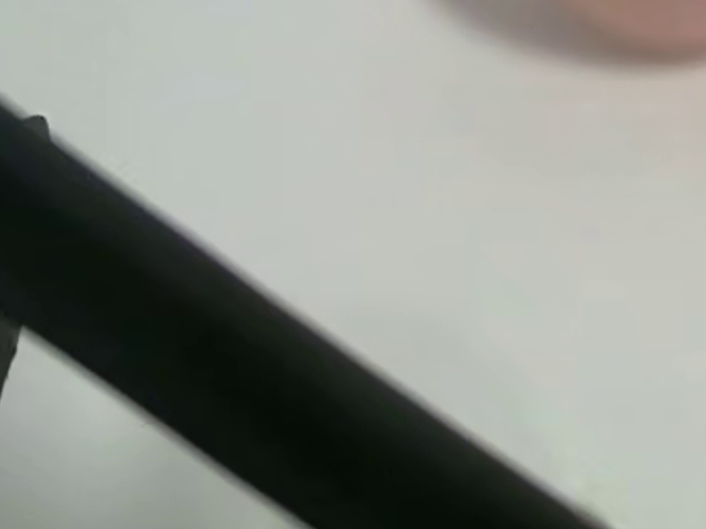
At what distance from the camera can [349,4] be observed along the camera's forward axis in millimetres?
458

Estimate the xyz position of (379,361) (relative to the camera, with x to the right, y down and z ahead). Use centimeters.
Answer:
(0.9, 3.2, 37.3)

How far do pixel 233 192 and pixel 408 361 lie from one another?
9.8cm

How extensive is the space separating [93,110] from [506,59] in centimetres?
17.0

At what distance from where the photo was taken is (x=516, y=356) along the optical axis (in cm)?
36.7

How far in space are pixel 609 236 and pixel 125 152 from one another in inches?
7.45

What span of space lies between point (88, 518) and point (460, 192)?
171 millimetres

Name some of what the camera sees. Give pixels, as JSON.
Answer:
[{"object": "thick black cable", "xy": [90, 235]}]

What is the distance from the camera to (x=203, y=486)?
356 mm

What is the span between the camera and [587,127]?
0.412 metres

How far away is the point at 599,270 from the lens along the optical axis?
0.380 m

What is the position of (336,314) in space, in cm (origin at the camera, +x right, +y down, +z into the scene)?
(-0.6, 1.7, 38.3)

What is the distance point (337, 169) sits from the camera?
16.32 inches

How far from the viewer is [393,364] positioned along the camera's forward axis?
1.219 feet

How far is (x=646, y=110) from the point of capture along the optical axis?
41.3 centimetres
